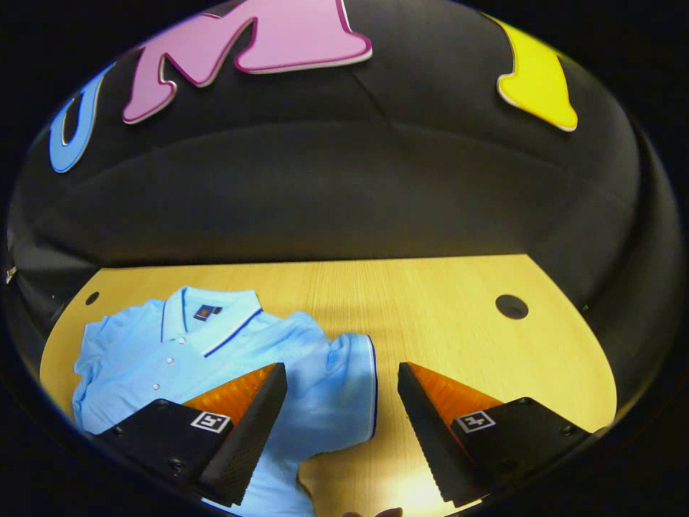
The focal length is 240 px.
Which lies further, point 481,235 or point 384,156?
point 481,235

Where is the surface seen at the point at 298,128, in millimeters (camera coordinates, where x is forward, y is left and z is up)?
(220, 51, 168)

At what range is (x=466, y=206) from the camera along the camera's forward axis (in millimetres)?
313

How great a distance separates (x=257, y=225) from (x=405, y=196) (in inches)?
8.48

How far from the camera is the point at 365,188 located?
0.935ft

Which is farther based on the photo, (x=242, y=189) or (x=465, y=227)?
(x=465, y=227)

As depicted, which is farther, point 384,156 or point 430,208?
point 430,208

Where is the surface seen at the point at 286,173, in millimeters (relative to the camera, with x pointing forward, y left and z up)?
(260, 71, 119)

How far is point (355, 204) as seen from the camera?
0.305 metres

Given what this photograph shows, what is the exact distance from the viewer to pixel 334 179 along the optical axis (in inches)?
10.71

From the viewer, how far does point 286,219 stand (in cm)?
31.7

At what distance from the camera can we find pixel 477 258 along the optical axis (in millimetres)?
400

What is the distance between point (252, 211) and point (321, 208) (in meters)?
0.096

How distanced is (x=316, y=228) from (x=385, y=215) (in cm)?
10.4

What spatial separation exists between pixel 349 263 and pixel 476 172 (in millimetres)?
261

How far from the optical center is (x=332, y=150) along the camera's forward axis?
24.4 cm

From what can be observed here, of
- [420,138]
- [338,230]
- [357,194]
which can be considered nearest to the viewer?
[420,138]

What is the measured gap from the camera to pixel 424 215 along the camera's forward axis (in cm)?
32.5

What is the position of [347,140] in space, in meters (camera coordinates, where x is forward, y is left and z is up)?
(0.236, -0.004, 0.156)

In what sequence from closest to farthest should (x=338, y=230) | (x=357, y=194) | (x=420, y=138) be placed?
(x=420, y=138), (x=357, y=194), (x=338, y=230)

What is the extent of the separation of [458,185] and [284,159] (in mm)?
236

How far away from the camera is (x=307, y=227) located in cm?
33.1

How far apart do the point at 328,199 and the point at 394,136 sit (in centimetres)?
12.7
